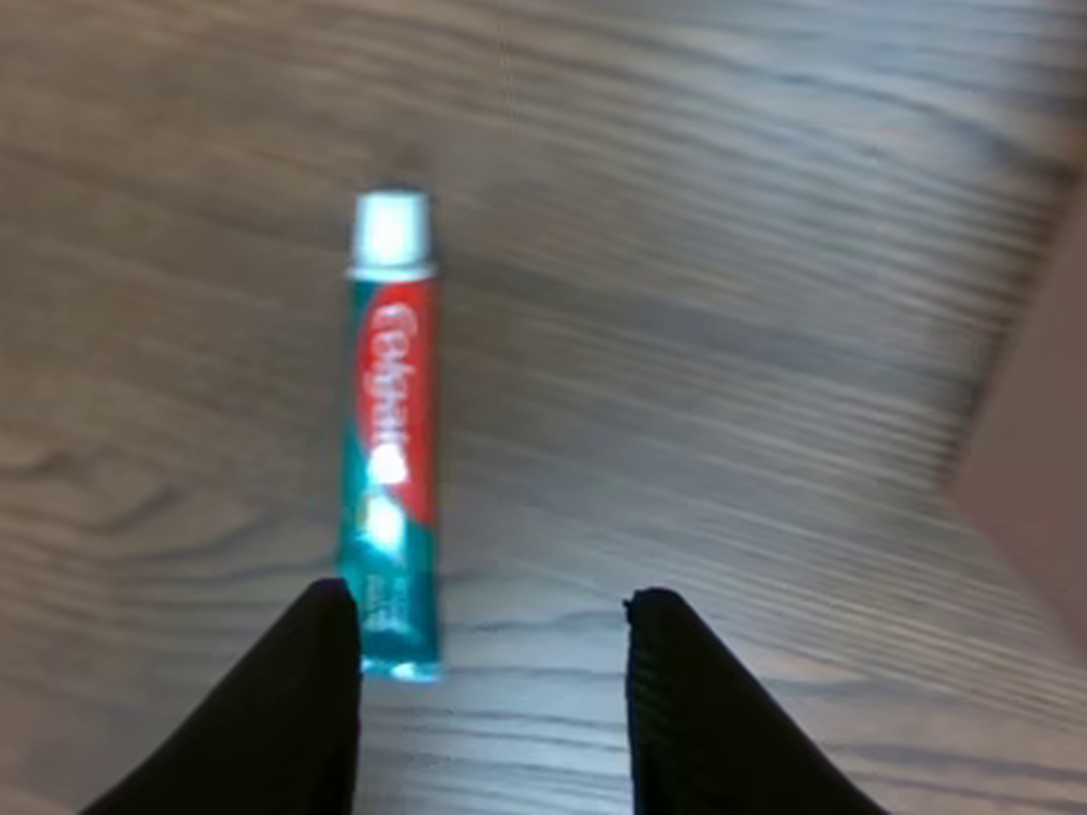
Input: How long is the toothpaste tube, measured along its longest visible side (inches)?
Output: 5.6 inches
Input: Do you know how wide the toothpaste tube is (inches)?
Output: 1.0 inches
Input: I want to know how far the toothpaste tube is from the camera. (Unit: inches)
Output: 10.5 inches
